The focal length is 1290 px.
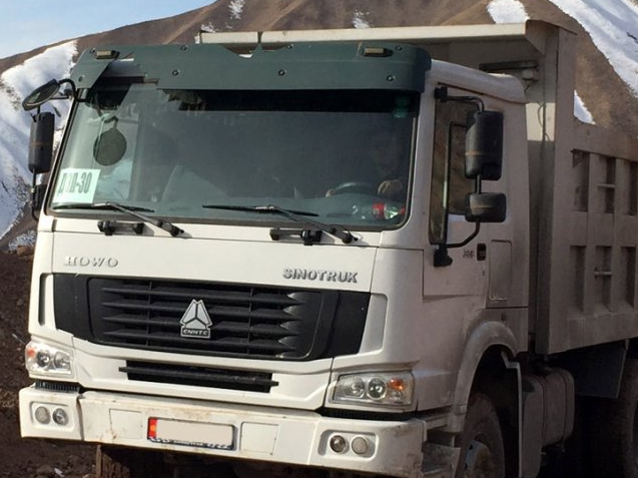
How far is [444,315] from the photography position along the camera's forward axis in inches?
270

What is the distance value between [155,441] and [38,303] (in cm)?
103

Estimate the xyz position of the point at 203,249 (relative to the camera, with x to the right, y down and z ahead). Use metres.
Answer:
(-0.59, 0.05, 6.65)

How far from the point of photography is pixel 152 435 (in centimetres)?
673

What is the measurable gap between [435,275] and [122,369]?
5.63 feet

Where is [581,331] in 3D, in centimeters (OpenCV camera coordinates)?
(180, 63, 899)

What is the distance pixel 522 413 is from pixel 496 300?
824 mm

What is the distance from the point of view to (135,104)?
717cm

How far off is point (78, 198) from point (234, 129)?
0.96 metres

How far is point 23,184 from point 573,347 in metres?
70.0

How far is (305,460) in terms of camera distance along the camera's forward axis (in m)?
6.46

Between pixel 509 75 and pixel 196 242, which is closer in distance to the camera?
pixel 196 242

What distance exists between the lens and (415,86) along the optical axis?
21.9ft

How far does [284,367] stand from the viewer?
6.51 meters

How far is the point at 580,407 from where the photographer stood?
33.1 feet

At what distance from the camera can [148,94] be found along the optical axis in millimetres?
7172

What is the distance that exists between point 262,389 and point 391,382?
655 millimetres

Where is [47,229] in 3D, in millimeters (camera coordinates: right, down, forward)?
(-1491, -49, 7042)

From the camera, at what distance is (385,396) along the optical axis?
6448 millimetres

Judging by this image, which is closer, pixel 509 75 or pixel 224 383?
pixel 224 383
